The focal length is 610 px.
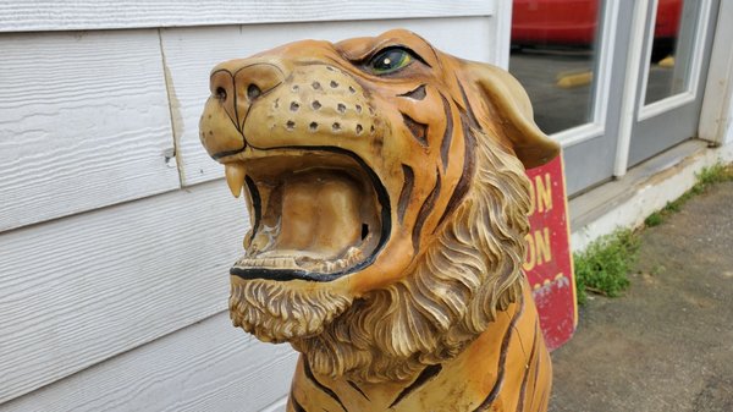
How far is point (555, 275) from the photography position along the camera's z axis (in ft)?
7.21

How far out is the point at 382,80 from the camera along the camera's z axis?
0.78 metres

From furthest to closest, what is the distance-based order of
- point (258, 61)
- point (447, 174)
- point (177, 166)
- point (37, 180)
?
point (177, 166)
point (37, 180)
point (447, 174)
point (258, 61)

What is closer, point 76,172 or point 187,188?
point 76,172

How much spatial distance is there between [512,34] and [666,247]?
158 centimetres

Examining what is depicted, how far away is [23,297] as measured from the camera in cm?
114

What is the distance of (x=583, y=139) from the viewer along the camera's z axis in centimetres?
327

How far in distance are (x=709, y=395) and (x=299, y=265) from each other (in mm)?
2054

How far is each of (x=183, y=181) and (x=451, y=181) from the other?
0.73m

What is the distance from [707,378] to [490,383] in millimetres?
1760

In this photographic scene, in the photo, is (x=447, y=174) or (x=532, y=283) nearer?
(x=447, y=174)

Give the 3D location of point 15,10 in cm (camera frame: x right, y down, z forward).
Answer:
(-60, -33, 103)

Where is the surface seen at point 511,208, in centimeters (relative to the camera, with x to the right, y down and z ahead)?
(21, 0, 87)

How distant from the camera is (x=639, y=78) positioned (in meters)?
3.61

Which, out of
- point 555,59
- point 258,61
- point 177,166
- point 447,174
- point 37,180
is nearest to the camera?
point 258,61

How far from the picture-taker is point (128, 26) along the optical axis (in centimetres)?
117

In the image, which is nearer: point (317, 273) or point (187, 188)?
point (317, 273)

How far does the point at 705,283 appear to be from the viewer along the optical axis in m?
3.02

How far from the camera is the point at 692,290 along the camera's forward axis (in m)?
2.95

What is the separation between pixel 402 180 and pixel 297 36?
83cm

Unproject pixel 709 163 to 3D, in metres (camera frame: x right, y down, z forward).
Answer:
(2.55, -0.32, 4.51)

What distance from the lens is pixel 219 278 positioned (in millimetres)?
1468

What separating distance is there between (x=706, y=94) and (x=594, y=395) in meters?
3.36
